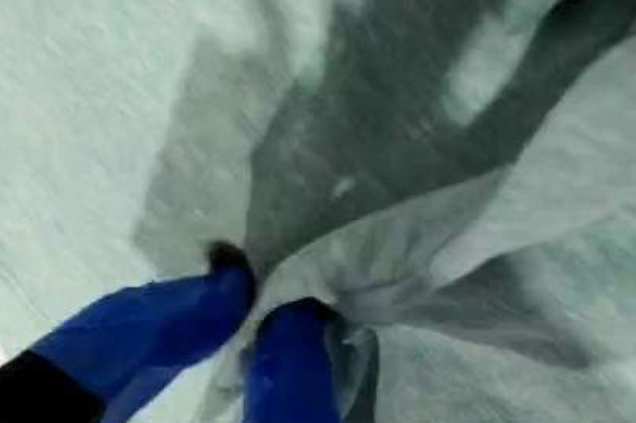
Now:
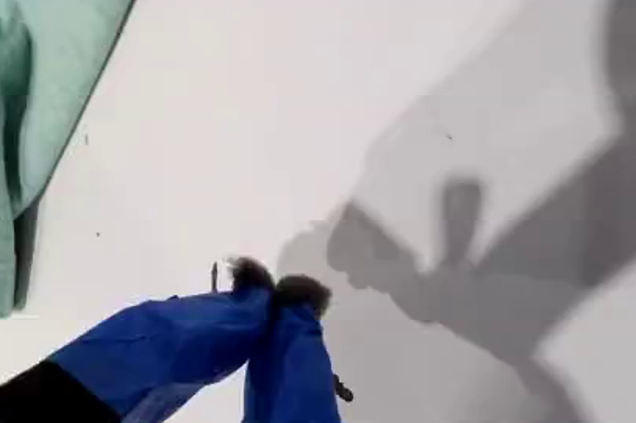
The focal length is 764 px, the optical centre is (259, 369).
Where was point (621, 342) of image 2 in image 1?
out of view
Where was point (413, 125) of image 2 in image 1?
out of view
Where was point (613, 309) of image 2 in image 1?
out of view
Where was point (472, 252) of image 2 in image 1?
out of view
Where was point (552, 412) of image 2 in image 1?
out of view
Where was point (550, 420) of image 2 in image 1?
out of view
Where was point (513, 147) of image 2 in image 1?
out of view
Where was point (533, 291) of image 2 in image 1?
out of view
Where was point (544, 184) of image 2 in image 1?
out of view
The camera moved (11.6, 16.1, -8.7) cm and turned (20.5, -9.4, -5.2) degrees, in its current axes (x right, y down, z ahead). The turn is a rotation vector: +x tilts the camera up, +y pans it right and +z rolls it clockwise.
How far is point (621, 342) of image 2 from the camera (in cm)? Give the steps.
In image 1: out of view, so can't triangulate
Estimated depth ≈ 13.8 cm
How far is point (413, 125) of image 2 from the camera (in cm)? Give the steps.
In image 1: out of view, so can't triangulate
Estimated depth ≈ 15.8 cm
